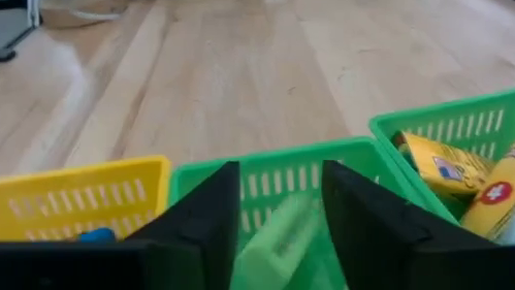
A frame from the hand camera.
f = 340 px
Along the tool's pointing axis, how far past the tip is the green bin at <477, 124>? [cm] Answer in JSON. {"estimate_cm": 9.5}
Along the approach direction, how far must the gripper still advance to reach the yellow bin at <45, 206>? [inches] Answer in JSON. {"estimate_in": 2.3}
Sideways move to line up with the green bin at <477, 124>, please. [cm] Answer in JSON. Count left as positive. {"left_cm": -13.2}
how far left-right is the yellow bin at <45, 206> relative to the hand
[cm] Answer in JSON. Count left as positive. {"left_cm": 12.3}
